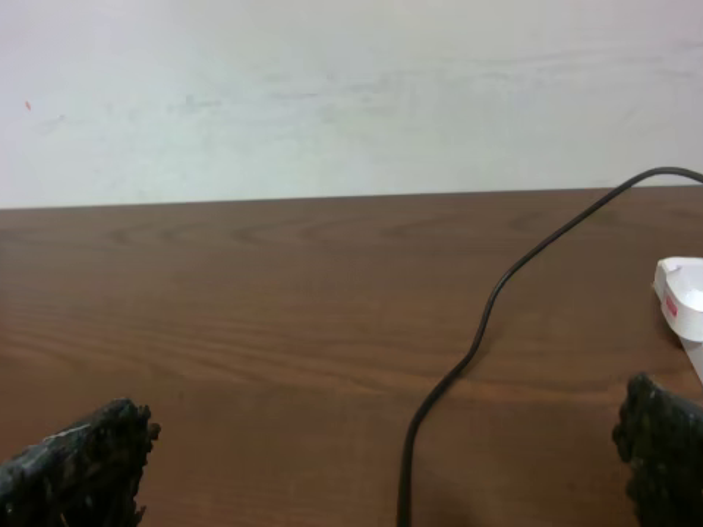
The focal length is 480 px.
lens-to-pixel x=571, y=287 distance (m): 0.40
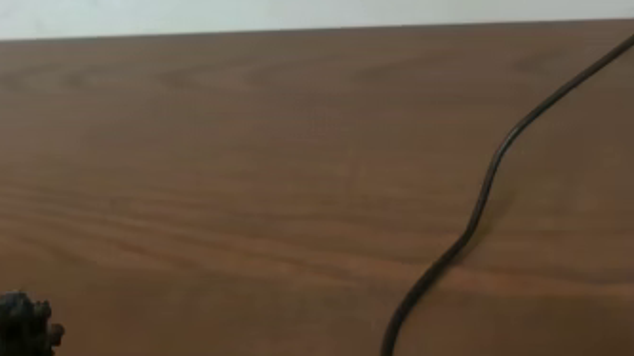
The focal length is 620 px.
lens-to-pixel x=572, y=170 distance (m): 0.39
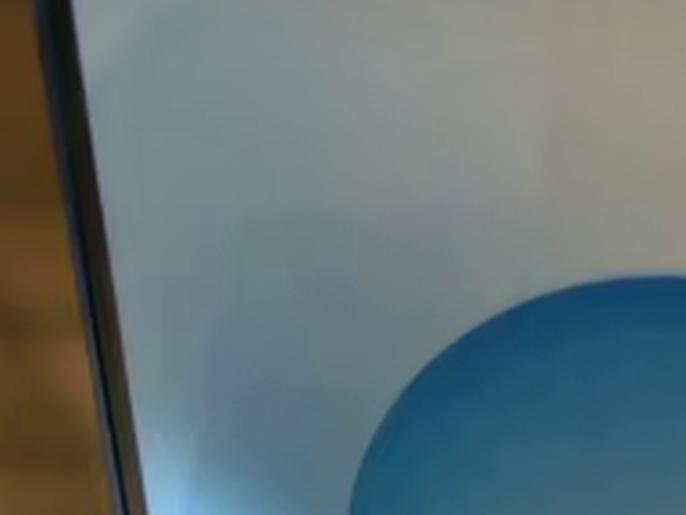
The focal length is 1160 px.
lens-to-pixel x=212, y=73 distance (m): 0.07
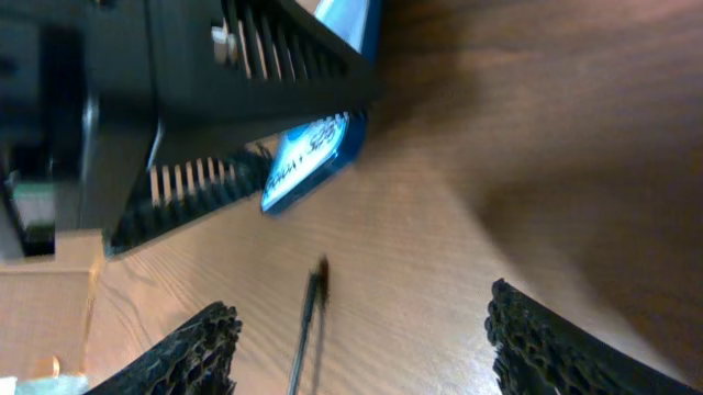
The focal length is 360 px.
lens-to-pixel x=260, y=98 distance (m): 0.08
